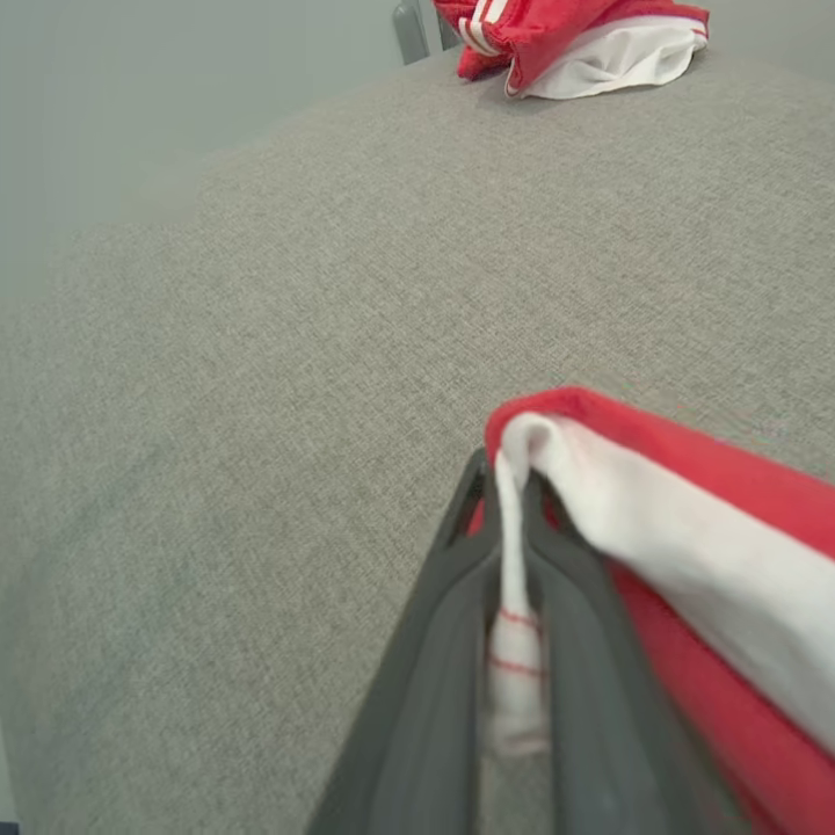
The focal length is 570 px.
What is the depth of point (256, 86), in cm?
81.9
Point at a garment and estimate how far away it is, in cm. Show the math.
Position in the image: (587, 48)
Edge pixels: (464, 49), (701, 49)
Apparent span = 701 − 464 = 237 px
Actual span ≈ 14.0 cm
Depth = focal length × actual span / apparent span = 570 × 14.0 / 237 = 33.7 cm
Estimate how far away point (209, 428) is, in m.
0.213
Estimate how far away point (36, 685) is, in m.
0.175
